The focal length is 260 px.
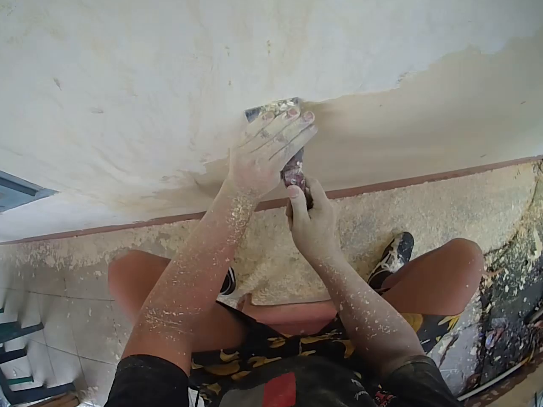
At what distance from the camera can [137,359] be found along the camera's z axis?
212 millimetres

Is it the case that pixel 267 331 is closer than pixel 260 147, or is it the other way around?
pixel 260 147

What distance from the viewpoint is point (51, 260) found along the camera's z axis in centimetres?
91.6

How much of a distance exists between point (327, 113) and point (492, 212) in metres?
0.912

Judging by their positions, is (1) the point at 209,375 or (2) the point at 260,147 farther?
(1) the point at 209,375

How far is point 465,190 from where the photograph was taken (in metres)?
0.781

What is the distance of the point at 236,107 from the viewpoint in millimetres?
279

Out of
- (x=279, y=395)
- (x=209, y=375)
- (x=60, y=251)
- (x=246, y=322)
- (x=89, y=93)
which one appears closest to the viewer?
(x=89, y=93)

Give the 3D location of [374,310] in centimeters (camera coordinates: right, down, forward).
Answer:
(14.3, 14.8, 32.0)

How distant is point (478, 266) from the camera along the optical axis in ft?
1.082

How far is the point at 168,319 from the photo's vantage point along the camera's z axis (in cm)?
27.6

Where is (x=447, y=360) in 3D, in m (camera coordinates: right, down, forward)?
(0.664, 0.581, 0.673)

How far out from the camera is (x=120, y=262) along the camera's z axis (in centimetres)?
38.5

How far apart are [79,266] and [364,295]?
3.696 feet

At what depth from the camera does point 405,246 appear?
0.741 meters

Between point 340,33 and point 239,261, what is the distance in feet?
2.492

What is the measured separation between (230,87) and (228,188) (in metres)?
0.144

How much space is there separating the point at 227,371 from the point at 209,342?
0.225ft

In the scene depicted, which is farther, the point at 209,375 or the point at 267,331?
the point at 267,331

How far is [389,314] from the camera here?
318mm

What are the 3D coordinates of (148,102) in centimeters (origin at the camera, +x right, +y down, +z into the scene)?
(-12.7, -10.5, 23.5)

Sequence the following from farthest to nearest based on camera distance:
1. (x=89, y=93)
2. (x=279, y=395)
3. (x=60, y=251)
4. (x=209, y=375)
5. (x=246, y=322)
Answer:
(x=60, y=251), (x=246, y=322), (x=209, y=375), (x=279, y=395), (x=89, y=93)

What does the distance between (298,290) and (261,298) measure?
0.123 metres
